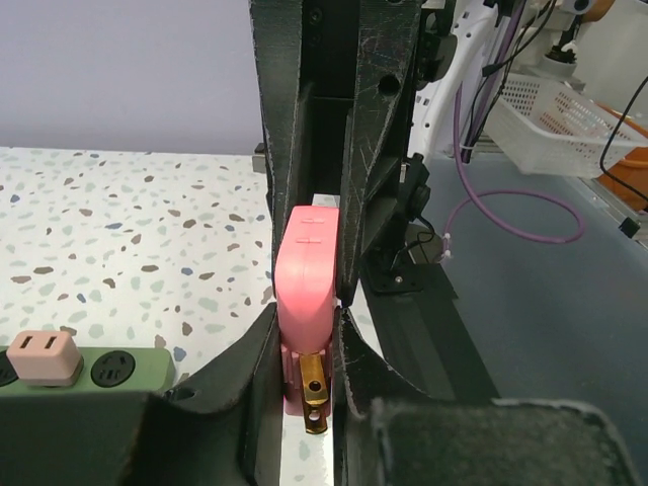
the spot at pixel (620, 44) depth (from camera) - 230.3 cm
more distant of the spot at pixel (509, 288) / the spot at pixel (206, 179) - the spot at pixel (206, 179)
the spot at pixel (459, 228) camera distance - 64.0 cm
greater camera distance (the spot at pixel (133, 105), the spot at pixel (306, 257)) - the spot at pixel (133, 105)
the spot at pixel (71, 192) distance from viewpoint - 58.3 cm
